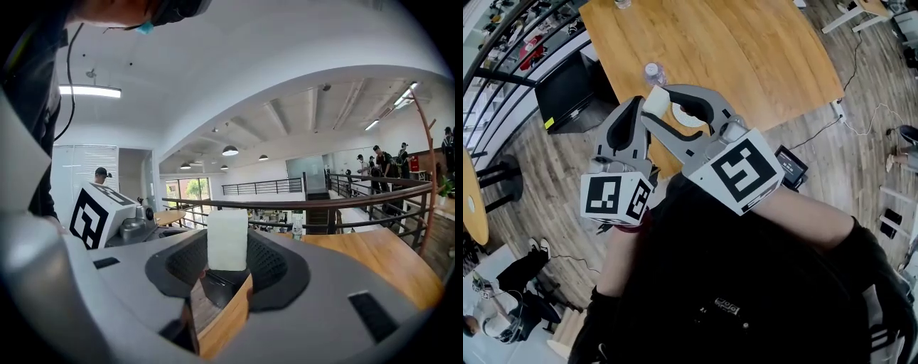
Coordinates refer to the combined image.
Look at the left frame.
How far is the surface at (211,146) located from the surface at (311,96)? I need it in centimetres.
510 cm
What's the distance from my viewpoint to the surface at (211,146)? I need it in centimetres.
592 cm
If I drew a straight line from the surface at (254,157) to the surface at (236,138), how long would it be? I need it in centimetres.
190 cm
